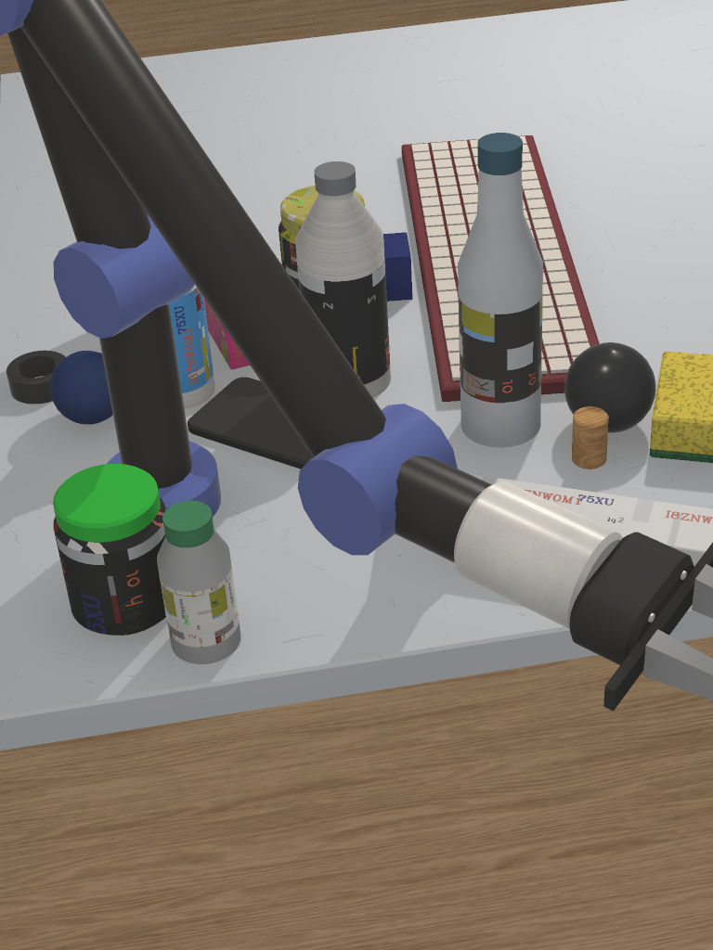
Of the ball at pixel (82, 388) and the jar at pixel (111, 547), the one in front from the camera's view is the jar.
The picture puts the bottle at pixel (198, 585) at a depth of 984 mm.
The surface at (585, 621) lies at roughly 829 mm from the camera.
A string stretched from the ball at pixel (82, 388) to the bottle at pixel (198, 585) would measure 282 mm.
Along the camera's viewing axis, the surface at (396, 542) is 1109 mm out.
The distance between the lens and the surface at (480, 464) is 1176 mm.
